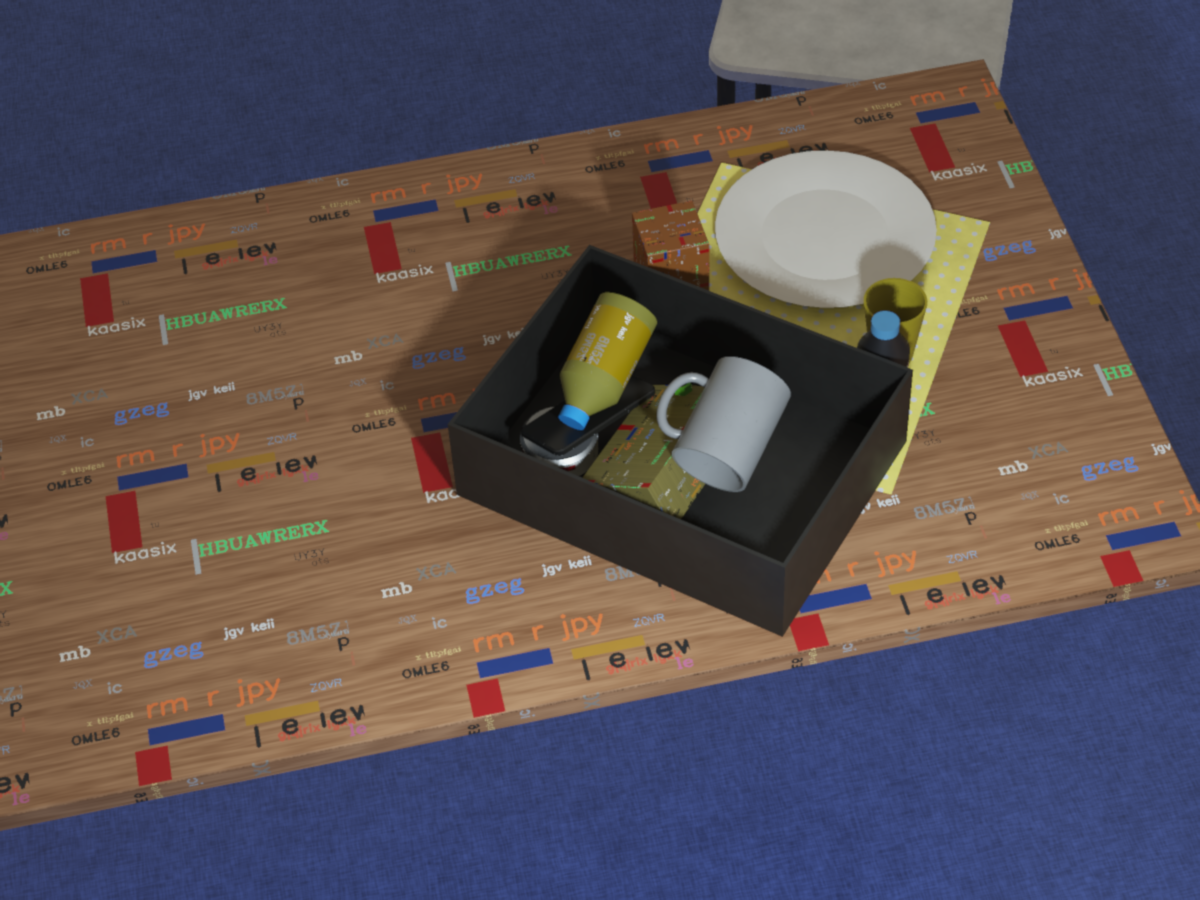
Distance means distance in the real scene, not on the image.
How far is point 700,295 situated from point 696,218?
10.6cm

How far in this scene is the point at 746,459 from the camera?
2.528m

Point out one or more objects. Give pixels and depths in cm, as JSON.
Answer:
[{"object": "plate", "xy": [824, 227], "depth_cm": 291.5}, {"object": "bottle", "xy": [604, 357], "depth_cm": 261.0}]

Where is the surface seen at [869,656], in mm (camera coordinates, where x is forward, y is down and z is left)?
(3543, 299, -390)

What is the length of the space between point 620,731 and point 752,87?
4.486 ft

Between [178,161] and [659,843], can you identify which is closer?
[659,843]

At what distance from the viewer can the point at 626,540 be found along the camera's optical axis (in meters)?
2.567

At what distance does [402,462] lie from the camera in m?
2.716

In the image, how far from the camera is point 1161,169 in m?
4.160

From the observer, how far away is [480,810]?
3402 mm

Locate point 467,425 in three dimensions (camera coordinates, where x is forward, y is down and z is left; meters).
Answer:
(2.624, -0.026, 0.142)

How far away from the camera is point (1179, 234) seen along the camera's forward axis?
406.1cm

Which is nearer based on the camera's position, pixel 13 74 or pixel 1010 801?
pixel 1010 801

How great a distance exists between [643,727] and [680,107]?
1296mm

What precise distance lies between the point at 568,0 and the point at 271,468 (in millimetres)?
1997

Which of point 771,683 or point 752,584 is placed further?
point 771,683

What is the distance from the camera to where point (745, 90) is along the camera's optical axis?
4325mm

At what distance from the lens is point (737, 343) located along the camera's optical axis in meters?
2.730
